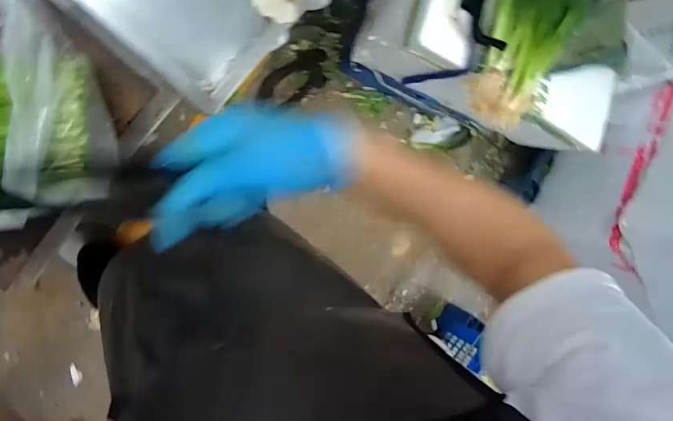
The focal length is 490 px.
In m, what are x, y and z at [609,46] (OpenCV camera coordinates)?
(0.678, -0.366, 1.017)

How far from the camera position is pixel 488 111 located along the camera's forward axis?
89.6 centimetres

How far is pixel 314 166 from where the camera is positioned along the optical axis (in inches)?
13.03

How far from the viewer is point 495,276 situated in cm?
40.8

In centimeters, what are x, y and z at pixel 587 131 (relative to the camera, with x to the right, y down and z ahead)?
(61.8, -17.0, 108.2)

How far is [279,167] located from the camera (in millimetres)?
324

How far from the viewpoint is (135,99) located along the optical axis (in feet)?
2.47

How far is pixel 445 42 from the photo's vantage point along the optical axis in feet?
2.80

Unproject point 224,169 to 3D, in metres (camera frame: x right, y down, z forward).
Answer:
(-0.074, -0.026, 0.318)

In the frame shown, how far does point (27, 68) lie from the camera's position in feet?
1.69

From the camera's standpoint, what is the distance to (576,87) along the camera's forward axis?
3.340 ft

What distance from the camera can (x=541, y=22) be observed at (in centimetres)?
88.7
